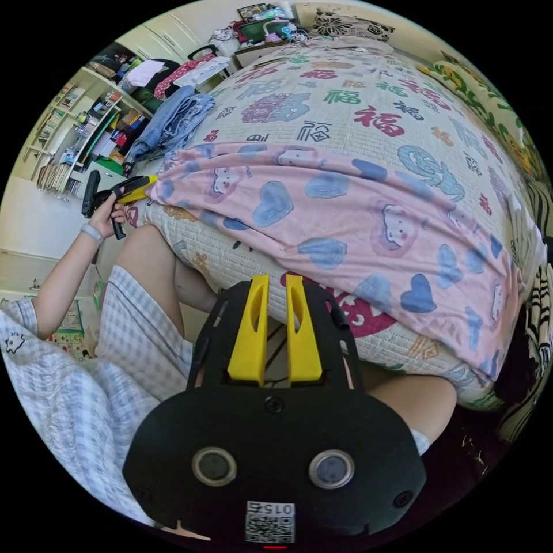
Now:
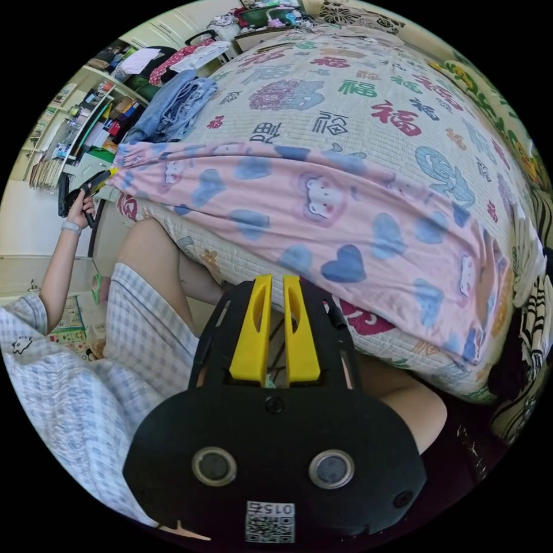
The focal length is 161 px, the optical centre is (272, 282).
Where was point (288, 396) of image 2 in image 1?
on the gripper
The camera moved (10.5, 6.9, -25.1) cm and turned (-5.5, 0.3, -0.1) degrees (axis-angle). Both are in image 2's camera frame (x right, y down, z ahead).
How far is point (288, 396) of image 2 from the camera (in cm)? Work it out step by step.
Match in image 1: it moves with the camera, so can't triangulate
Depth ≈ 4.8 cm
